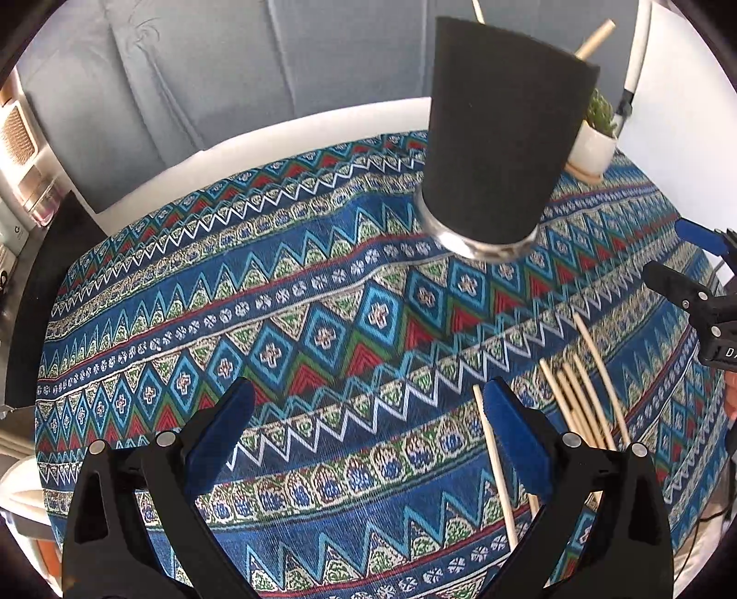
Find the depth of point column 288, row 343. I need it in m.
Estimated at 0.178 m.
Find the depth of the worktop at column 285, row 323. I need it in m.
Estimated at 0.186 m.
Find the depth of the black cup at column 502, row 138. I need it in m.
Estimated at 0.126 m.
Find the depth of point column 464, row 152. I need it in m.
Estimated at 0.150 m.
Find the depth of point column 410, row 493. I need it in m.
Estimated at 0.129 m.
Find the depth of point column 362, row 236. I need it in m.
Estimated at 0.210 m.
